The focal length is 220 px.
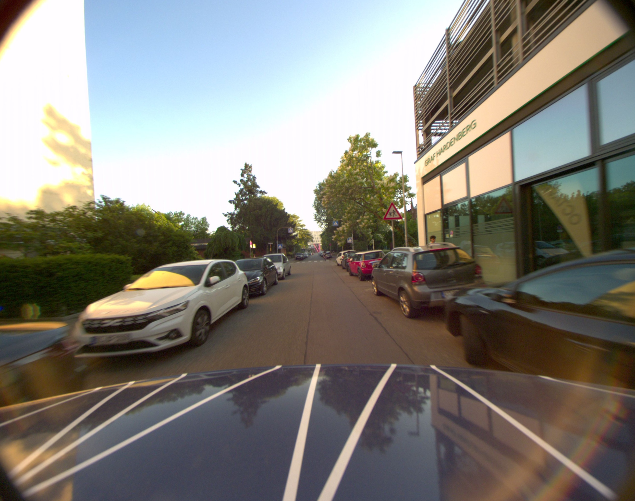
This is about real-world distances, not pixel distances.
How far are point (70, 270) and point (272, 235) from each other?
3542 centimetres

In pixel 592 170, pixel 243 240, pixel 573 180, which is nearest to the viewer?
pixel 592 170

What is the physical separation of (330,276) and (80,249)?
11897mm

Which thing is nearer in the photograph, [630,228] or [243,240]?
[630,228]

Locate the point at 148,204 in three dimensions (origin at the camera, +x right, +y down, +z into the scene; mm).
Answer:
(-55599, -15668, 72711)

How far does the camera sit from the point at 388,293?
574 centimetres

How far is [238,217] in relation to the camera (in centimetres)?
4355

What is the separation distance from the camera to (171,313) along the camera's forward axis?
3.49m

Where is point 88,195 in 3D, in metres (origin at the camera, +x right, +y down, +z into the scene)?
(-14.74, -3.69, 14.24)

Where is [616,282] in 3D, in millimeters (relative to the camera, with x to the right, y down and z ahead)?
(2104, 207, 1579)

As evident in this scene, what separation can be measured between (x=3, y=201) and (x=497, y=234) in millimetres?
62576

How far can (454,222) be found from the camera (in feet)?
127

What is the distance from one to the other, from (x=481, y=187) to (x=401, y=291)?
5034 millimetres

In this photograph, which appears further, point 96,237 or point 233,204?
point 233,204

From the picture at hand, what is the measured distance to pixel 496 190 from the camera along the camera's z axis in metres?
6.61

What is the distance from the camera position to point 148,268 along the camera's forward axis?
1039cm

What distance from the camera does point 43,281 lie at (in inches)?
221

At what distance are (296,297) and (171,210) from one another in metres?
80.9

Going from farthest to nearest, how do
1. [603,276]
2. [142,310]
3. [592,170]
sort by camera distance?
[592,170] > [142,310] > [603,276]

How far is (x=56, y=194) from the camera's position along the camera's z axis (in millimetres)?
12490

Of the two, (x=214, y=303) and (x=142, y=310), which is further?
(x=214, y=303)

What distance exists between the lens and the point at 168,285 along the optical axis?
206 inches

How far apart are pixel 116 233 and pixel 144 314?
8.67 m
